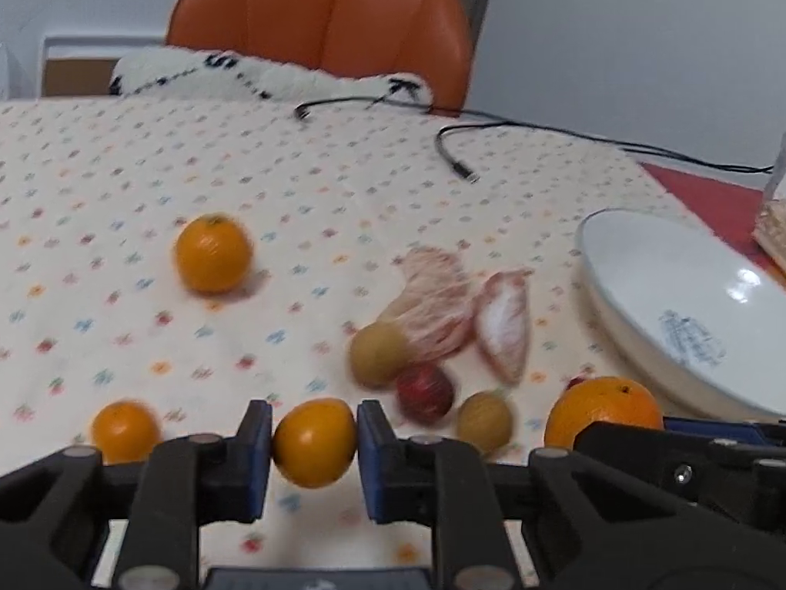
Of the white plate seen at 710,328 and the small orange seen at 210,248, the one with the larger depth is the white plate.
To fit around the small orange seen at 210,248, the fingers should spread 37 mm.
